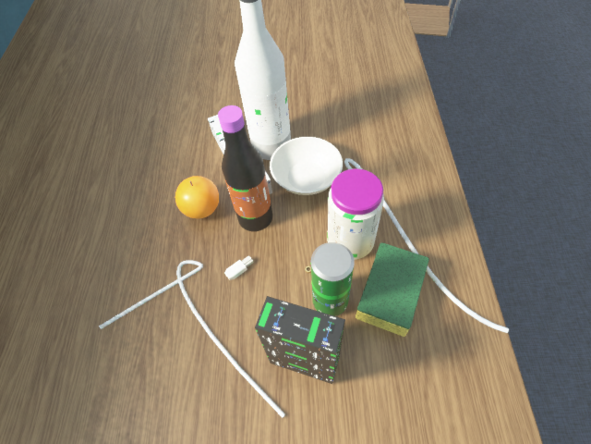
Input: Could you estimate how far the bowl at 306,165 is from the camera? (Unit: millimeters)
Output: 744 mm, roughly.
Input: closer to camera: the can at 331,277 or the plug at 238,267?
Output: The can is closest.
Input: Work out how far point 472,143 is from the camera's viewpoint. (Unit: millimeters)
Output: Its depth is about 1835 mm.
Input: Between the box at 300,339 and point 378,389, which is further from where the shot was taken?
Output: My answer is point 378,389.
Input: What's the camera's distance to point 199,190? (Unit: millimeters)
Output: 650 mm.
Input: Of point 357,170 and point 88,258, which has the smaller depth?
Output: That's point 357,170.
